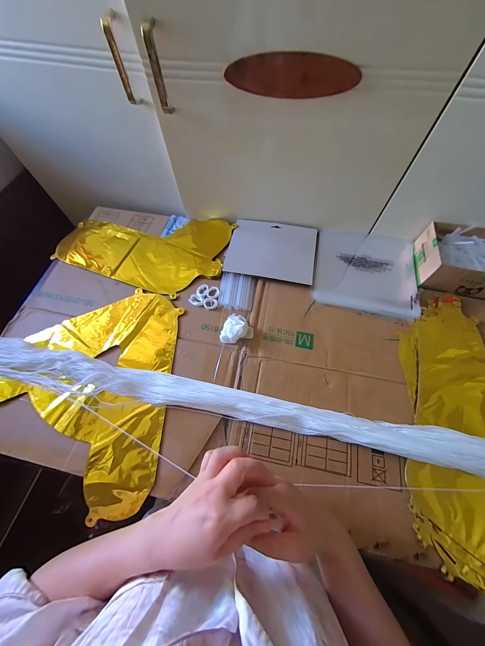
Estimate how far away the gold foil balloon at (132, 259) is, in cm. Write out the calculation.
Opposite edges: (56, 246), (226, 245)
Real size ≈ 40.4 cm
Size in pixels = √((226 - 56)² + (246 - 245)²) = 170 px
Focal length ≈ 240 px
Depth = focal length × real size / size in pixels = 240 × 40.4 / 170 = 57.0 cm
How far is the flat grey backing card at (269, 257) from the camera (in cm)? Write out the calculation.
Opposite edges: (229, 243), (314, 258)
Real size ≈ 20.0 cm
Size in pixels = √((314 - 229)² + (258 - 243)²) = 86 px
Depth = focal length × real size / size in pixels = 240 × 20.0 / 86 = 55.8 cm
